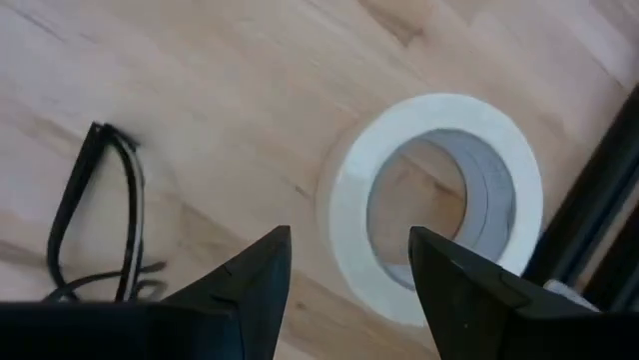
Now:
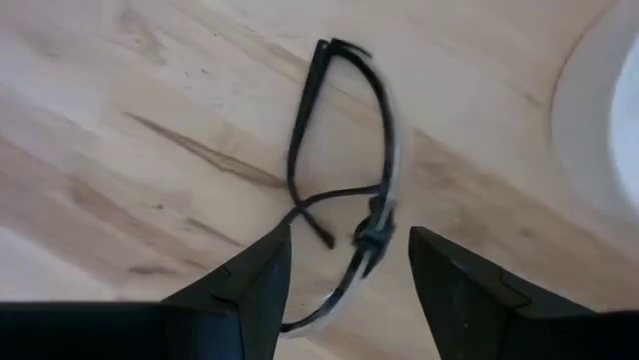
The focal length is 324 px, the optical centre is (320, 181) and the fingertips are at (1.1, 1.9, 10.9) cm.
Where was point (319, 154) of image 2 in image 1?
[91, 235]
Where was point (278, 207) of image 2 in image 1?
[41, 289]
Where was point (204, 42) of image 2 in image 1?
out of view
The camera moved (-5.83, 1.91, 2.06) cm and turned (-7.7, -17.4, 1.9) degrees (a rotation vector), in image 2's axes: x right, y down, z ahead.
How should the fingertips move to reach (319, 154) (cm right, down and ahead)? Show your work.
In image 1: (91, 235)
Lens distortion: small
With the camera's turn undone = (91, 235) rotated by (7.7, 17.4, -1.9) degrees = (218, 191)
Shift in x = 218 - 319 = -101 px
Pixels from centre = 218 - 320 = -102 px
Depth = (focal length * move right - pixels from centre * move ahead) / shift = (324 * (-5.83) - (-102) * 2.06) / (-101) = (-1888.92 - (-210.12)) / (-101) = -1678.8 / (-101) = 16.6 cm
Right of the camera = (x - centre x) * depth / focal length = (319 - 320) * 16.6 / 324 = -0.1 cm
Down from the camera = (y - centre y) * depth / focal length = (154 - 181) * 16.6 / 324 = -1.4 cm
Offset = (right, down, depth) - fingertips = (-0.1, -1.4, 16.6) - (1.1, 1.9, 10.9) = (-1.2, -3.3, 5.7) cm
Between the fingers? no
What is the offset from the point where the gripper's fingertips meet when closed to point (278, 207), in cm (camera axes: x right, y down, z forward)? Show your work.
In image 1: (41, 289)
Lens distortion: small
With the camera's turn undone = (41, 289) rotated by (7.7, 17.4, -1.9) degrees = (188, 234)
Shift in x = 188 - 278 = -90 px
Pixels from centre = 188 - 320 = -132 px
Depth = (focal length * move right - pixels from centre * move ahead) / shift = (324 * (-5.83) - (-132) * 2.06) / (-90) = (-1888.92 - (-271.92)) / (-90) = -1617 / (-90) = 18.0 cm
Right of the camera = (x - centre x) * depth / focal length = (278 - 320) * 18.0 / 324 = -2.3 cm
Down from the camera = (y - centre y) * depth / focal length = (207 - 181) * 18.0 / 324 = 1.4 cm
Offset = (right, down, depth) - fingertips = (-2.3, 1.4, 18.0) - (1.1, 1.9, 10.9) = (-3.4, -0.5, 7.1) cm
Between the fingers? no
